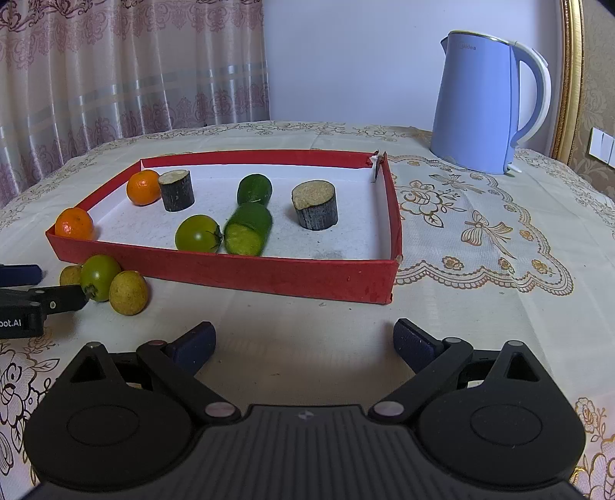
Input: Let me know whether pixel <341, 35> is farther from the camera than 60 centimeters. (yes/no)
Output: yes
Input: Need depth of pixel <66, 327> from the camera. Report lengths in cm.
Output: 15.0 centimeters
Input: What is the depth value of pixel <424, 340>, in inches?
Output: 4.0 inches
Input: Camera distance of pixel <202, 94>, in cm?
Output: 99.6 centimeters
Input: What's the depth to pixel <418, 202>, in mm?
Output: 282 millimeters
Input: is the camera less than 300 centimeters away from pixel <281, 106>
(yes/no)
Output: yes
